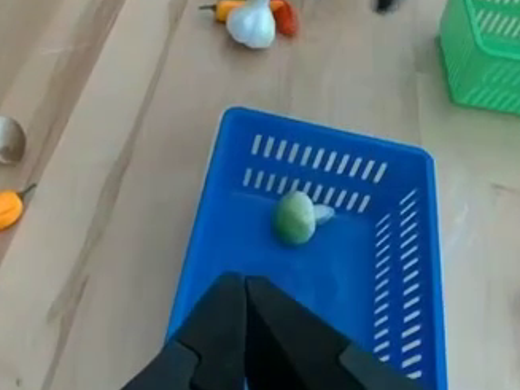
With x increasing toward the image's left edge, which of the garlic bulb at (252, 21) or the mushroom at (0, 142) has the larger x? Answer: the mushroom
Starting at the middle of the photo, does the path to the mushroom head away from or towards the left border? Answer: towards
